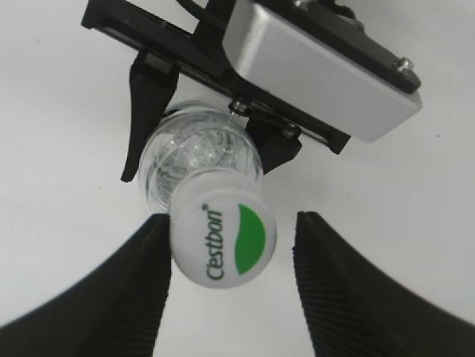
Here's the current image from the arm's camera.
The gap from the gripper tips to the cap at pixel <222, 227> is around 0.02 meters.
